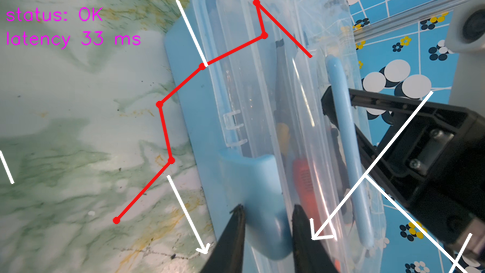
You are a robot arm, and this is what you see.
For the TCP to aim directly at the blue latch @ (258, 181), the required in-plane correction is 0.1 inches left and 0.9 inches up.
